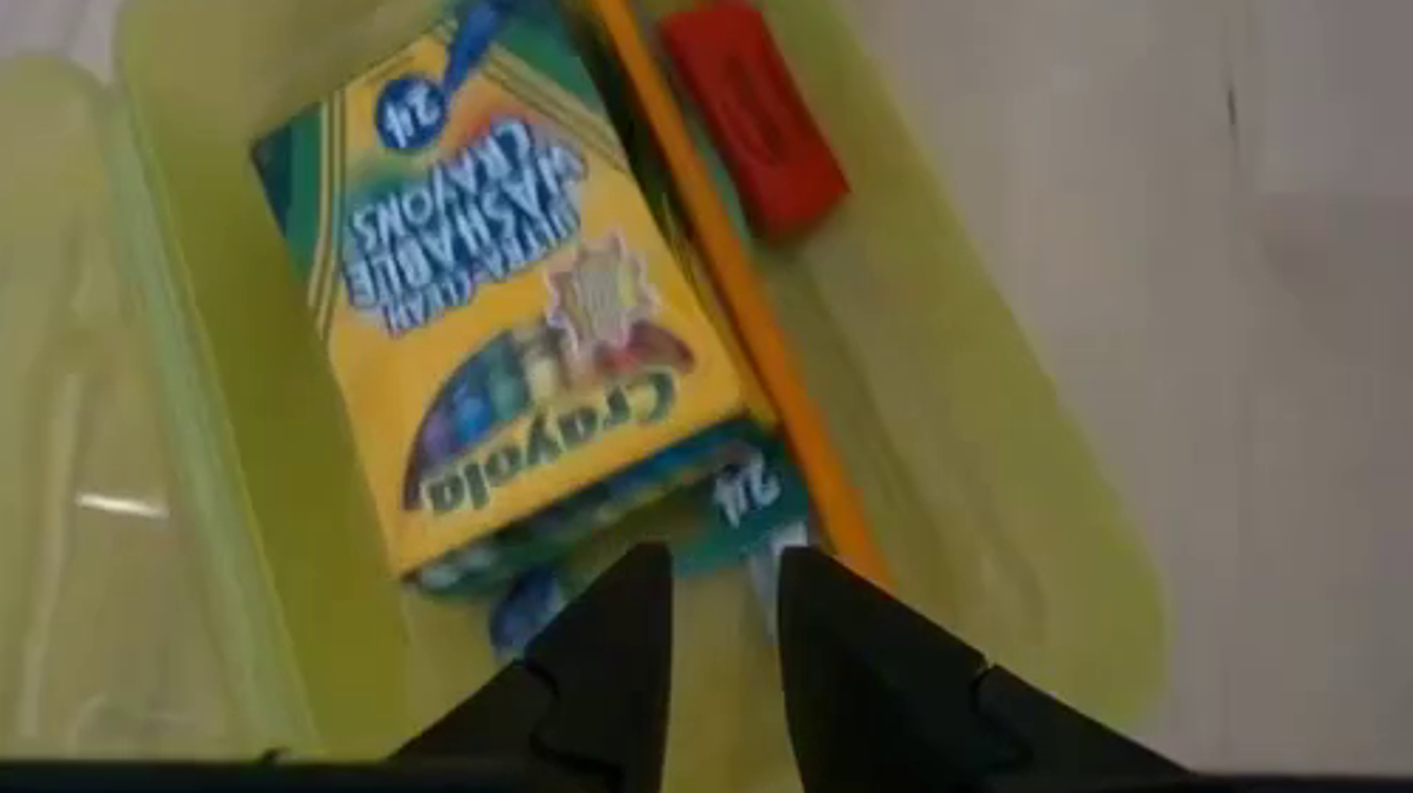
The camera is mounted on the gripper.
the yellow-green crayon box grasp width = 0.066 metres
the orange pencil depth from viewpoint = 0.167 metres
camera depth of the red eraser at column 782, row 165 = 0.179 metres
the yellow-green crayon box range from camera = 0.165 metres
